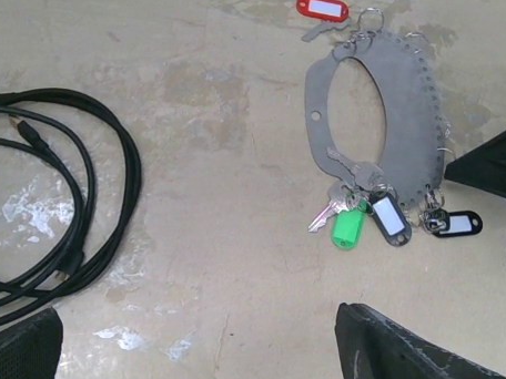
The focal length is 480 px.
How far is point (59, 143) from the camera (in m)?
0.378
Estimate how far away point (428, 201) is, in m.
0.406
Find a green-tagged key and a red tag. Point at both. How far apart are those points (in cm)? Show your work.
Green-tagged key: pixel (350, 218), depth: about 38.9 cm
Red tag: pixel (316, 7), depth: about 43.5 cm
Gap in the image plane: about 19.7 cm
Depth gap = 43.5 - 38.9 = 4.6 cm
Distance = sqrt(gap in the image plane^2 + depth gap^2) = sqrt(19.7^2 + 4.6^2) = 20.2 cm
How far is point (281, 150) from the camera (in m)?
0.401
